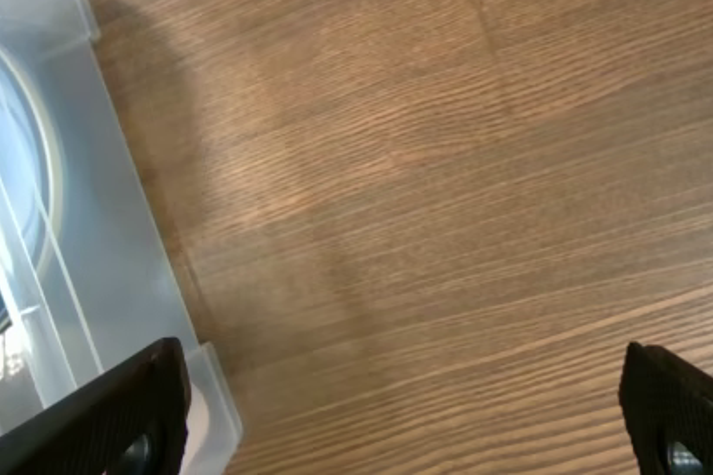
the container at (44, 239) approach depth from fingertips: 141 mm.
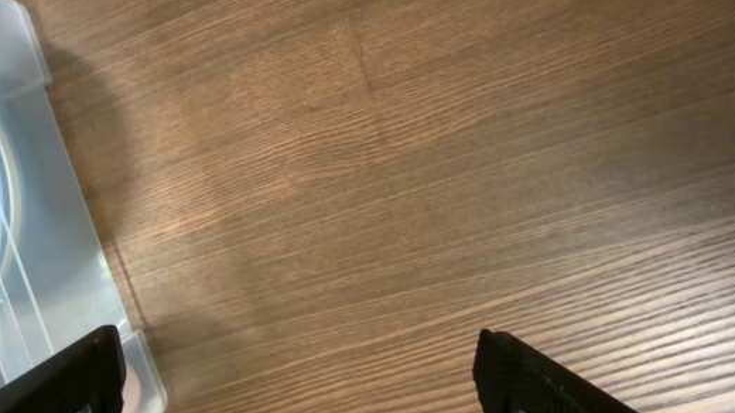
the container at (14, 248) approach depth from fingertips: 149 mm.
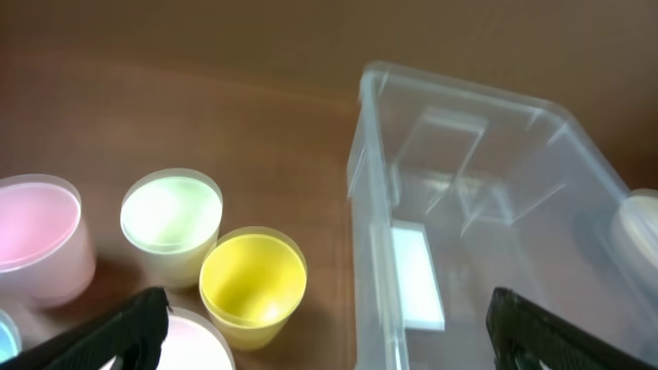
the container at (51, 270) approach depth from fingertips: 112 mm.
